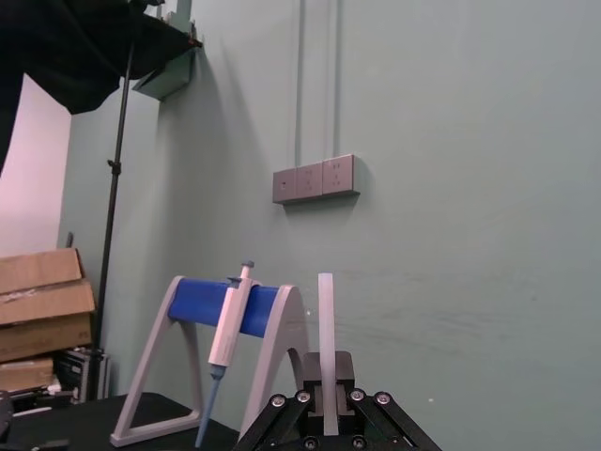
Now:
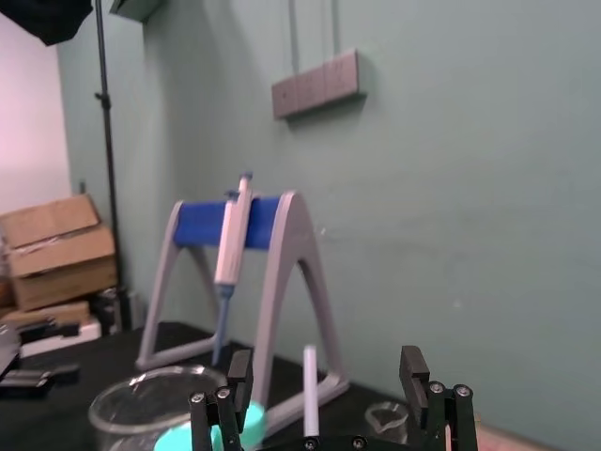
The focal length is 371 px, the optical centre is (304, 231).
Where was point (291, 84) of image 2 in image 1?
[291, 174]
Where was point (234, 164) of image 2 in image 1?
[228, 242]
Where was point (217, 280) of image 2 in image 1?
[210, 360]
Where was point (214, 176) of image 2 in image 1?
[208, 247]
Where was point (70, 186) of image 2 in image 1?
[57, 238]
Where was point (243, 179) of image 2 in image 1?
[245, 268]
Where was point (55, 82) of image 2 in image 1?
[65, 138]
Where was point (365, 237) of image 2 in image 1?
[349, 323]
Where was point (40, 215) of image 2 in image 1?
[24, 265]
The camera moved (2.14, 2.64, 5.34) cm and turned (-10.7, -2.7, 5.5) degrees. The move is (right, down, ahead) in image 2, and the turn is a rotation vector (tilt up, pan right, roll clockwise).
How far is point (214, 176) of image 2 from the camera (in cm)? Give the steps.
In image 1: (208, 247)
Lens distortion: small
Corrected for the turn = (208, 247) rotated by (10.7, 2.7, -5.5) degrees = (224, 186)
Parallax in x = 224 − 214 = 10 px
Pixels from centre = 224 − 304 = -80 px
Depth = (focal length × move right − pixels from centre × move ahead) ÷ parallax = (371 × 2.14 − (-80) × 5.34) ÷ 10 = (793.94 − (-427.2)) ÷ 10 = 1221.14 ÷ 10 = 122.1 cm
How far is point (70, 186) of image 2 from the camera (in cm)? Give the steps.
In image 1: (57, 238)
Lens distortion: small
Corrected for the turn = (57, 238) rotated by (10.7, 2.7, -5.5) degrees = (78, 192)
Parallax in x = 78 − 70 = 8 px, too small to triangulate
Estimated depth ≈ 238.4 cm
